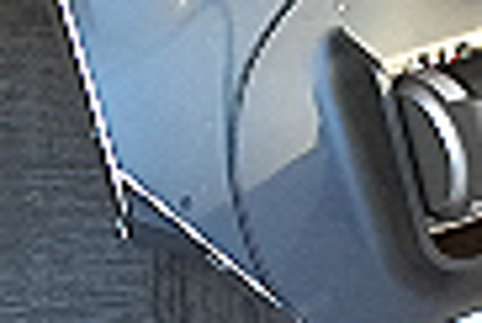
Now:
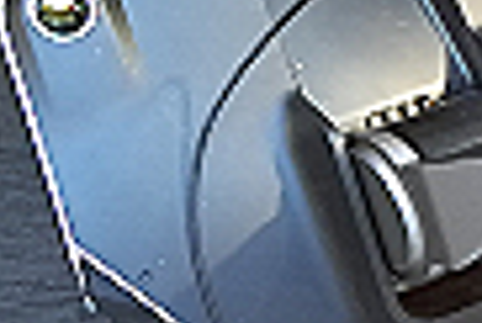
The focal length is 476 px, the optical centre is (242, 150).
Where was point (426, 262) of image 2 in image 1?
[468, 198]
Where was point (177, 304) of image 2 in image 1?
[215, 231]
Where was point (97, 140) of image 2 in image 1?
[142, 67]
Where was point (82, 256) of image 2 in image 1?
[124, 181]
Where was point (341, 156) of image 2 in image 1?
[387, 93]
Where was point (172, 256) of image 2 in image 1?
[212, 185]
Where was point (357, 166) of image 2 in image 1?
[401, 104]
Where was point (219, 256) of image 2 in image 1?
[257, 187]
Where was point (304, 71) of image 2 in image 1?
[346, 13]
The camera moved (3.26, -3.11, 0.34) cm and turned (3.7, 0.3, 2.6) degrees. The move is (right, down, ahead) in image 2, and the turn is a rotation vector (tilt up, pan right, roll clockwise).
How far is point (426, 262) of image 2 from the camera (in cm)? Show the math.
Same point in image 1: (468, 198)
Lens distortion: small
Without the rotation = (468, 198) rotated by (-3.7, -0.3, -2.6) degrees = (469, 219)
Parallax in x = 469 - 426 = 43 px
Pixels from centre = 469 - 242 = 227 px
Depth = (focal length * move right - pixels from centre * move ahead) / parallax = (476 * 3.26 - 227 * 0.34) / 43 = (1551.76 - 77.18) / 43 = 1474.58 / 43 = 34.3 cm
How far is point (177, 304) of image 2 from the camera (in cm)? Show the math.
Same point in image 1: (215, 231)
Lens distortion: small
Without the rotation = (215, 231) rotated by (-3.7, -0.3, -2.6) degrees = (217, 264)
Parallax in x = 217 - 177 = 40 px
Pixels from centre = 217 - 242 = -25 px
Depth = (focal length * move right - pixels from centre * move ahead) / parallax = (476 * 3.26 - (-25) * 0.34) / 40 = (1551.76 - (-8.5)) / 40 = 1560.26 / 40 = 39.0 cm
